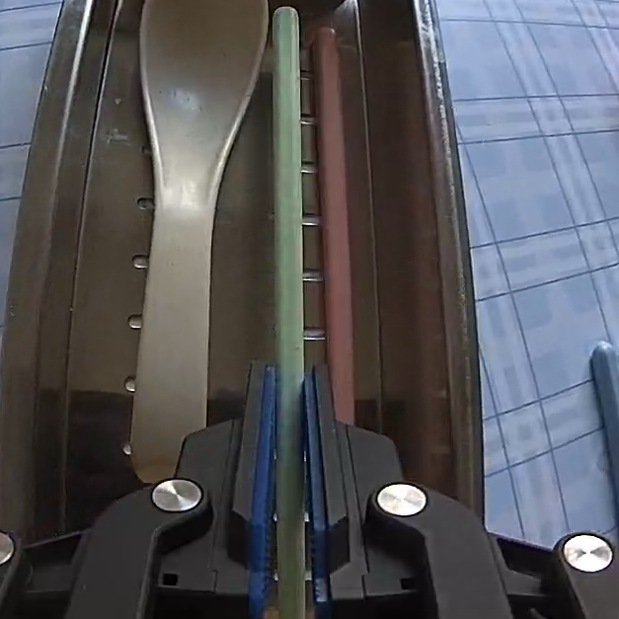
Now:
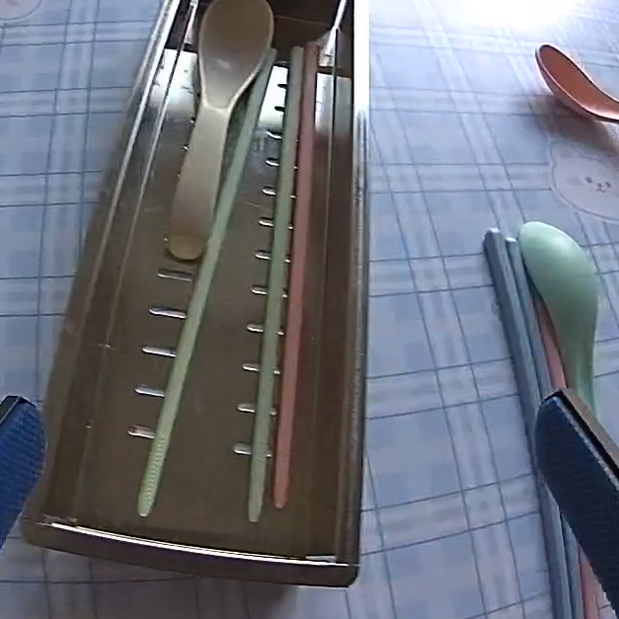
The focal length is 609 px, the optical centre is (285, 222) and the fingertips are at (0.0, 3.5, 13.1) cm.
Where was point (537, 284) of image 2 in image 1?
out of view
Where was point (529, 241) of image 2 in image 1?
out of view
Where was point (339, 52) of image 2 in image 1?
[362, 34]
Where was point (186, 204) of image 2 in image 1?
[156, 423]
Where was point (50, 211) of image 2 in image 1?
out of view
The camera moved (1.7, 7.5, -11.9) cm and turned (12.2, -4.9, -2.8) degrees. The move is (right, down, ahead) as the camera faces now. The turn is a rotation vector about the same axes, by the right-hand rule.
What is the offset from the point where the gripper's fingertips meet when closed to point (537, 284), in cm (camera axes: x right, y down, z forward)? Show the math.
Same point in image 1: out of view, so can't triangulate
Depth by eye ~ 24.9 cm
Right of the camera ~ 11.0 cm
Down from the camera ~ 2.7 cm
From the fingertips = (right, down, depth) - fingertips = (11.0, 2.7, 24.9) - (0.0, 3.5, 13.1) = (11.0, -0.8, 11.8) cm
Between the fingers? no
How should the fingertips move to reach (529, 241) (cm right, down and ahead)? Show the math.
Same point in image 1: out of view, so can't triangulate
Depth by eye ~ 26.4 cm
Right of the camera ~ 11.2 cm
Down from the camera ~ 0.9 cm
From the fingertips = (right, down, depth) - fingertips = (11.2, 0.9, 26.4) - (0.0, 3.5, 13.1) = (11.2, -2.6, 13.3) cm
Between the fingers? no
